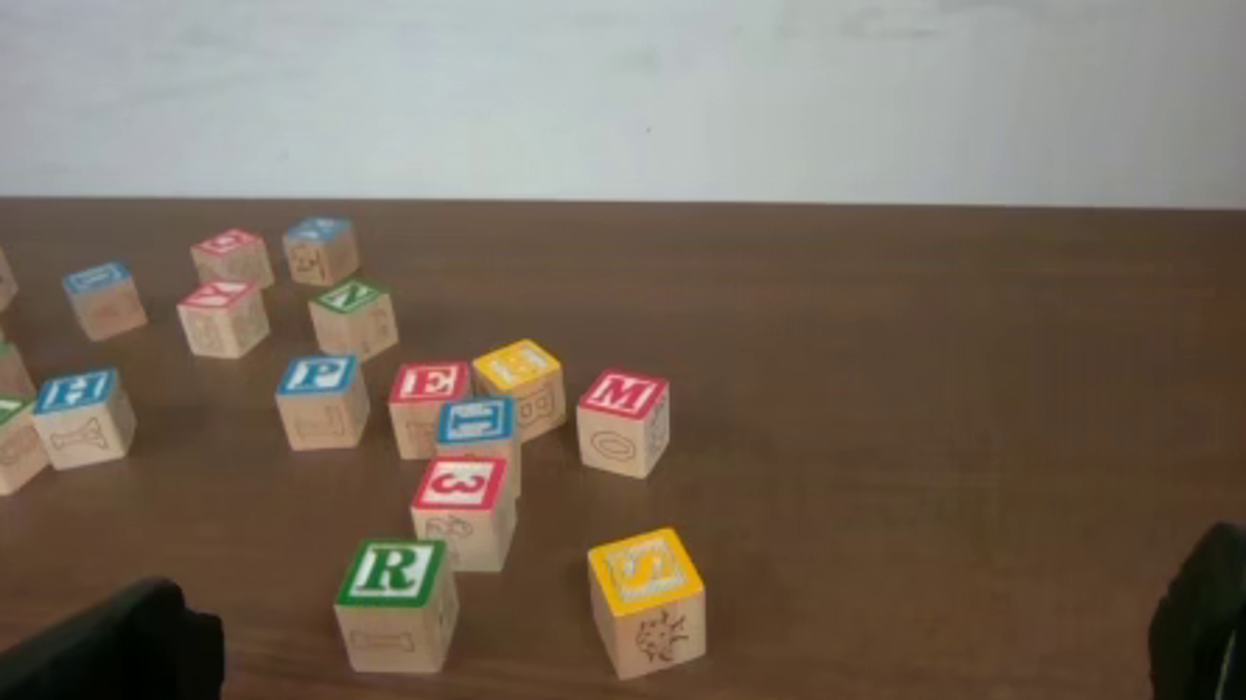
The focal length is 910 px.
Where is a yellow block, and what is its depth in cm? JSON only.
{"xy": [642, 569], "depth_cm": 29.3}
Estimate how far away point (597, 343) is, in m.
0.476
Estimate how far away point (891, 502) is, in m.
0.360
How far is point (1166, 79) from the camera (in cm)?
55.2
